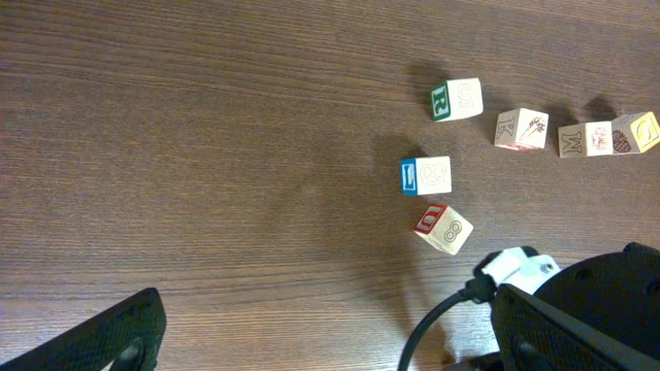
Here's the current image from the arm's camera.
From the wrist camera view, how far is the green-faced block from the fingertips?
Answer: 236 millimeters
